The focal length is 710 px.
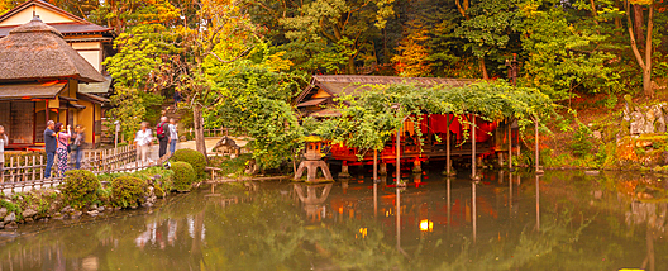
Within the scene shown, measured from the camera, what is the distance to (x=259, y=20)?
104 feet

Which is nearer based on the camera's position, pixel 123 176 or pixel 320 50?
pixel 123 176

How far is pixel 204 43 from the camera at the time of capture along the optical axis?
2641 centimetres

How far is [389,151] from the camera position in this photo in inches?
958

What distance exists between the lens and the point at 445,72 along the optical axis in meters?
31.9

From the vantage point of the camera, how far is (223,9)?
26.9 metres

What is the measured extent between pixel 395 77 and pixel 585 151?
25.4 ft

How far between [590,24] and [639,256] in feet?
64.2

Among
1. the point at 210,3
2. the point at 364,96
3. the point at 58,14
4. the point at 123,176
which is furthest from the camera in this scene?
the point at 58,14

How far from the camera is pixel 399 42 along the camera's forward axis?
32967 millimetres

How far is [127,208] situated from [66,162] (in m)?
1.84

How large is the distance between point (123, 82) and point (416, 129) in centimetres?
1374

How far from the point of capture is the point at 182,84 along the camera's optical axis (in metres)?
26.7

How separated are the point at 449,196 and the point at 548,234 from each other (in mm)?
5744

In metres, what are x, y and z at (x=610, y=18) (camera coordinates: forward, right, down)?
(31.74, 12.86, -5.45)

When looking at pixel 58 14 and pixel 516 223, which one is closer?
pixel 516 223

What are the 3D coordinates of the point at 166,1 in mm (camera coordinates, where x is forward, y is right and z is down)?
(35890, -8086, -6550)

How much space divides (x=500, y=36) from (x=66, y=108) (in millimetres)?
17168

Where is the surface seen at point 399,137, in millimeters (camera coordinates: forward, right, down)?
(22382, 2080, 58)

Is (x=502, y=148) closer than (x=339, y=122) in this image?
No

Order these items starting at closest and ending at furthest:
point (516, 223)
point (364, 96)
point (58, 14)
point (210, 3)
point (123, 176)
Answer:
1. point (516, 223)
2. point (123, 176)
3. point (364, 96)
4. point (210, 3)
5. point (58, 14)

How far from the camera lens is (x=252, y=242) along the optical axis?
1453 centimetres

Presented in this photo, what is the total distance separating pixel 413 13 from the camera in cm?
3278
